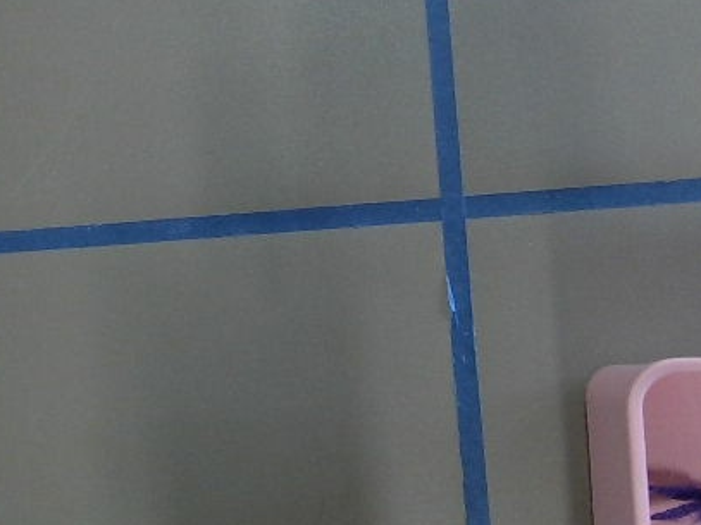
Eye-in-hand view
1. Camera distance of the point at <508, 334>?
Roughly 342mm from the viewpoint.
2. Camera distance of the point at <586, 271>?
Roughly 341mm from the viewpoint.
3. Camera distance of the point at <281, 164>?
Roughly 353mm from the viewpoint.
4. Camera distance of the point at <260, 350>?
Roughly 349mm from the viewpoint.
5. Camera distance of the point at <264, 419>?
Roughly 347mm from the viewpoint.
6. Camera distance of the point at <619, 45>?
Roughly 345mm from the viewpoint.
